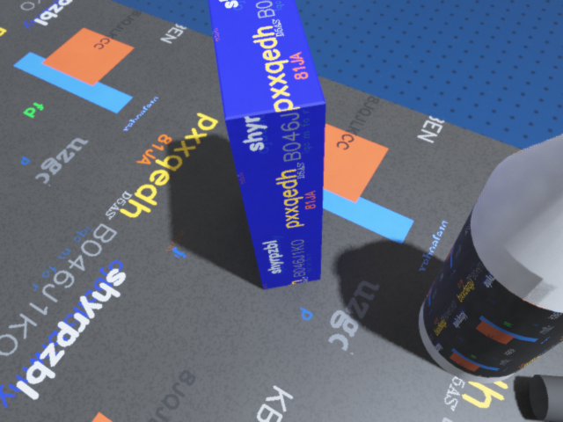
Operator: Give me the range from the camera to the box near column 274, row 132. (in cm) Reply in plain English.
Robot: It's about 19.7 cm away.
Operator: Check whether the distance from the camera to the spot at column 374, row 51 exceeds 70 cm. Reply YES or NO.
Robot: YES
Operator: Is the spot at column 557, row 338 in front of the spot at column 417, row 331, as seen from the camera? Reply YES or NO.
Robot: YES
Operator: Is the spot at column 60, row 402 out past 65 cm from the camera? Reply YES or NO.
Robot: NO
